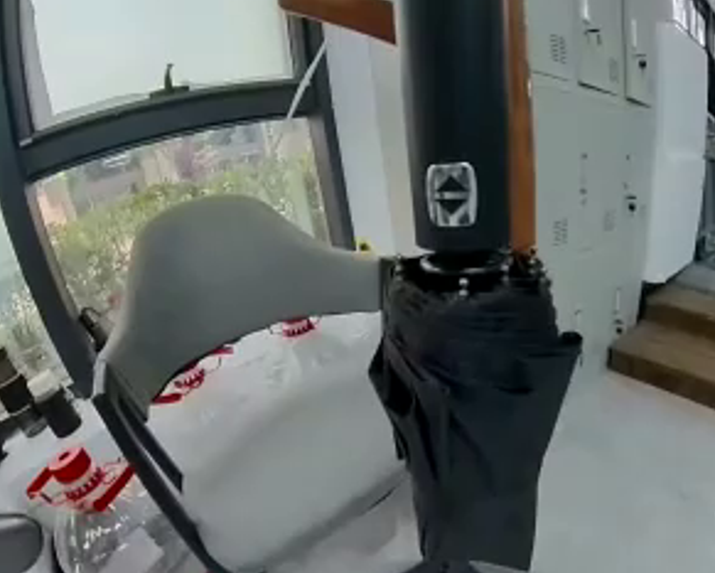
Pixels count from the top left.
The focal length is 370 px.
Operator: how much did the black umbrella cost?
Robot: Can't tell from the photo.
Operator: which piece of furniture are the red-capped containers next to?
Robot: The grey chair.
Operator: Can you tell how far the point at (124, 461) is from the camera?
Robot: 0.500 m from the camera.
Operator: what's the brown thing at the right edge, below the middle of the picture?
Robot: It's a set of wooden steps.
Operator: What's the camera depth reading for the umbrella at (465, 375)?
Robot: Estimated at 0.110 m.
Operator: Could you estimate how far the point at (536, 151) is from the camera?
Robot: Its depth is about 0.777 m.
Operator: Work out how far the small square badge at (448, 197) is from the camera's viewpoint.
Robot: Around 0.107 m.
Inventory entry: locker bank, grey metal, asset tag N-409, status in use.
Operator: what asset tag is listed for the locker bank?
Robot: The locker bank's asset tag is N-409.
